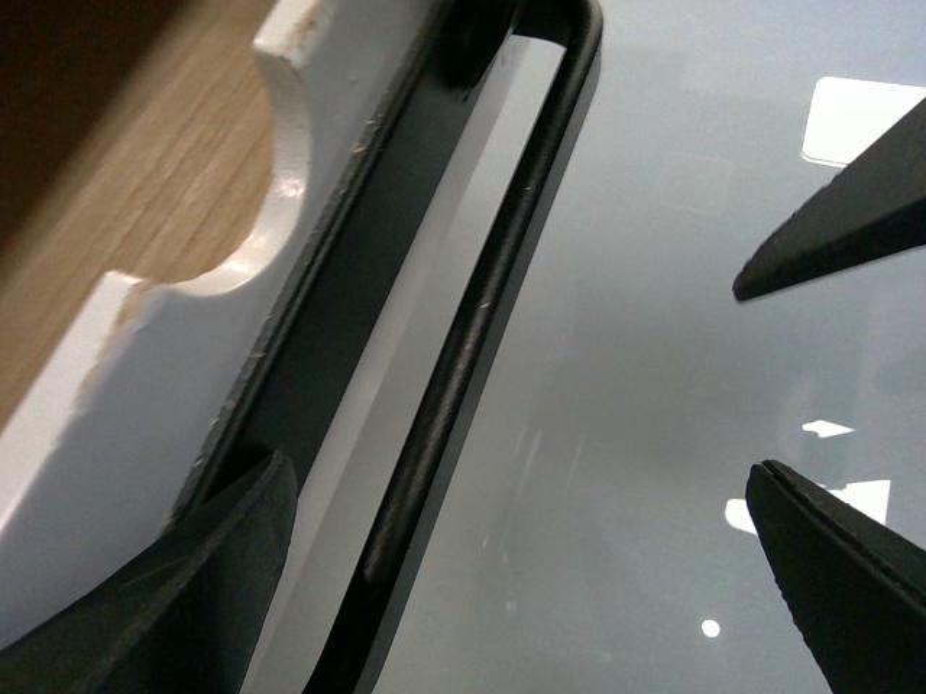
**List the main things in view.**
Black bar handle, glossy pale panel, white board with a curved notch, wood-grain surface, dark gripper fingers

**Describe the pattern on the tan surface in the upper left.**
Streaky wood grain

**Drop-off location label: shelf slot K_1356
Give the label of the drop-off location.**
The drop-off location is labelled shelf slot K_1356.

**where's the black bar handle at (x=463, y=349) from the tool tip, lateral vertical and depth
[meters] A rough figure will do. Use a full sentence.**
The hand-frame displacement from the fingertips to the black bar handle at (x=463, y=349) is 0.01 m left, 0.02 m up and 0.01 m forward.

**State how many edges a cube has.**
A cube has 12 edges.

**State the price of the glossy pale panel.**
Can't tell from the photo

